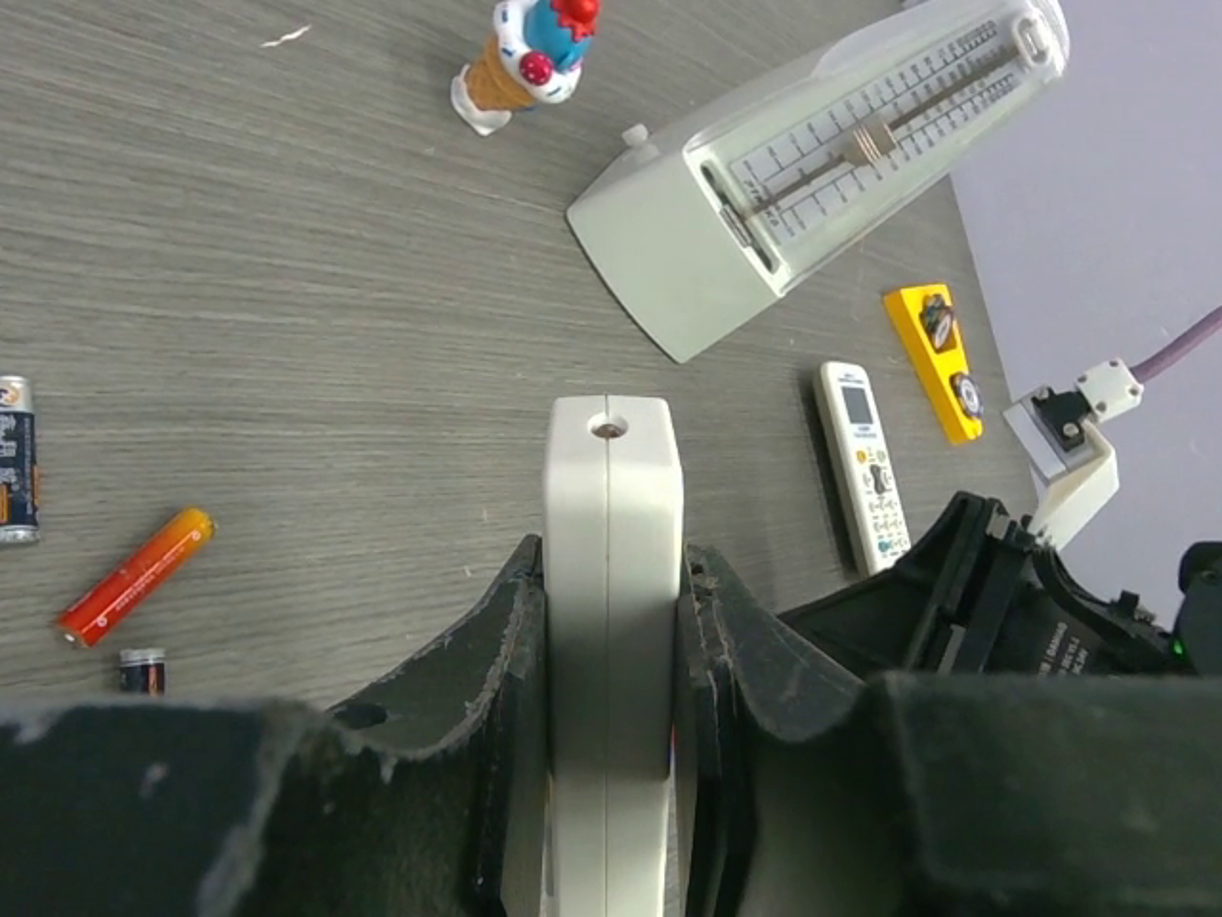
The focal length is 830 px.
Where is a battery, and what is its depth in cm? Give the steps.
Position in the image: (8, 396)
Endpoints: (12, 375), (12, 545)
Apparent span = 545 - 375 = 170 px
Actual span ~ 4.2 cm
Distance from the camera = focal length * actual span / apparent span = 830 * 4.2 / 170 = 20.5 cm
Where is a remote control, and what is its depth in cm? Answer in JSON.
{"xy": [858, 444], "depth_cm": 48.0}
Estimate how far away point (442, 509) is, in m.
0.292
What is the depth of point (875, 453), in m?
0.492
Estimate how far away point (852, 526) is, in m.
0.470
